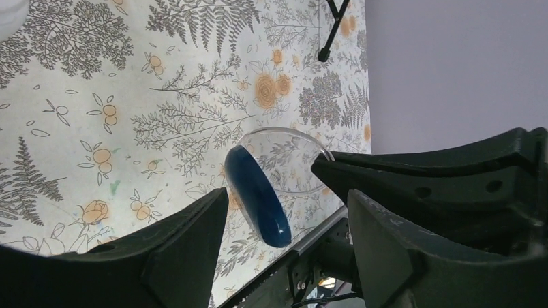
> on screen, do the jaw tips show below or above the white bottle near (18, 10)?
Below
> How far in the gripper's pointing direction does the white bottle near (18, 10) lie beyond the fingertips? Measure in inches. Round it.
Around 4 inches
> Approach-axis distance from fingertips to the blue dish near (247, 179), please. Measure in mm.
Around 21 millimetres
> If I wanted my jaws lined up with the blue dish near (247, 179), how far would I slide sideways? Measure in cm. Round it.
Left by 2 centimetres
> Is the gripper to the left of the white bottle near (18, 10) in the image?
No
